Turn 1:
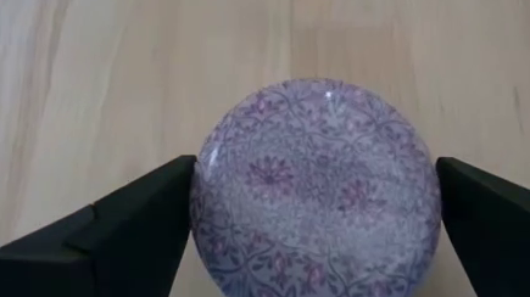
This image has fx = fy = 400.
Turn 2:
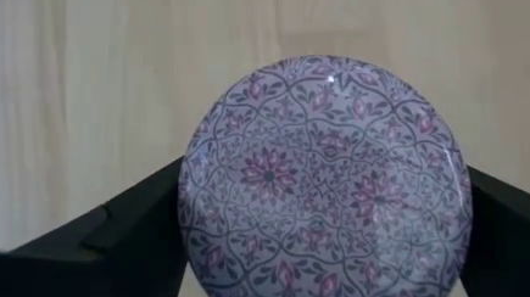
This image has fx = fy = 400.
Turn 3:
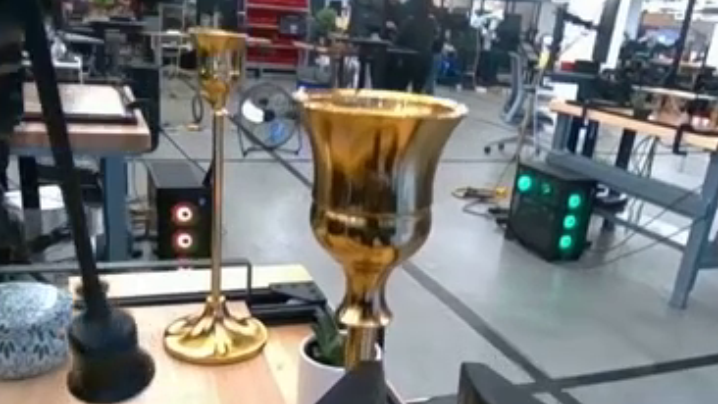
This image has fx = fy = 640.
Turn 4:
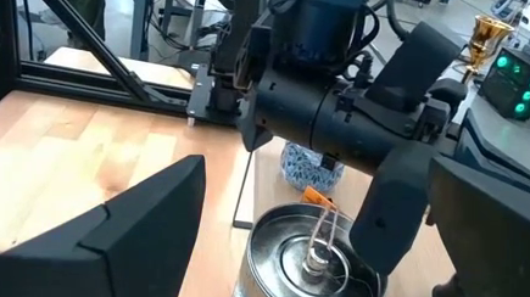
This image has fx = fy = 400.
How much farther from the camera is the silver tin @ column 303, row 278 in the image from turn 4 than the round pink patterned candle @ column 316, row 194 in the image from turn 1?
9.6 cm
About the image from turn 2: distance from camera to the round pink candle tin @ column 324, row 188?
~7.9 cm
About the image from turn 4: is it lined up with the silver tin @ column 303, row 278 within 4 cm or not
no
